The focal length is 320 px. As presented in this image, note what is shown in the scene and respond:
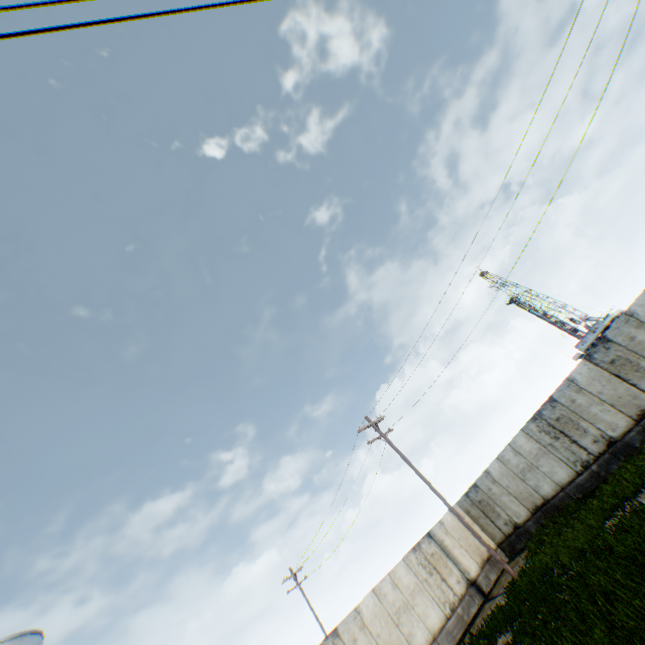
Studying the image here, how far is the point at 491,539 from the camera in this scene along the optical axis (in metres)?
19.2

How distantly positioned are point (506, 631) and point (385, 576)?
241 inches

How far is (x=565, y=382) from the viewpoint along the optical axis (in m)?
15.3

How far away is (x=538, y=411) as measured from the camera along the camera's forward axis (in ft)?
53.6

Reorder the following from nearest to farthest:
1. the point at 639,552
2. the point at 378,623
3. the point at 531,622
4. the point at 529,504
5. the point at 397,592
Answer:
the point at 639,552 → the point at 531,622 → the point at 378,623 → the point at 397,592 → the point at 529,504

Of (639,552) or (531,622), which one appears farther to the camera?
(531,622)

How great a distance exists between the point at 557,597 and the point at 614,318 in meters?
76.3

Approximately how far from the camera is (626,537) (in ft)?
25.6

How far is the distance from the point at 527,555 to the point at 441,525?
200 inches

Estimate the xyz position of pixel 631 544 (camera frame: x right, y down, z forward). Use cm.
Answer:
(716, 515, 748)

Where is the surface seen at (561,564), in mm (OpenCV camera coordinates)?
(8350, 8455, 11250)

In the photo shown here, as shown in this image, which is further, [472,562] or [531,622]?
[472,562]

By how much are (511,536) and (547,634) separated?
469 inches

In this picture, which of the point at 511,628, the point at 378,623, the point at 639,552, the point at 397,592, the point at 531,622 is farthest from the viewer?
the point at 397,592

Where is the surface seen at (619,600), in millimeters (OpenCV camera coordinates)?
(6025, 5636, 6547)

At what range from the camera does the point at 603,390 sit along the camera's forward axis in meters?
14.3

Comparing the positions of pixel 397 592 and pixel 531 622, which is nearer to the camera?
pixel 531 622

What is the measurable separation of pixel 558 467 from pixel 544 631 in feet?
31.3

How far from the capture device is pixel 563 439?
15.7 meters

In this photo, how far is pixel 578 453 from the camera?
15.3m

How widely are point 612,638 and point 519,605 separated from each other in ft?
22.7

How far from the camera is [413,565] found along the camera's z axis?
16734 mm

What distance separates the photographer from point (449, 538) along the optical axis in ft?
60.8
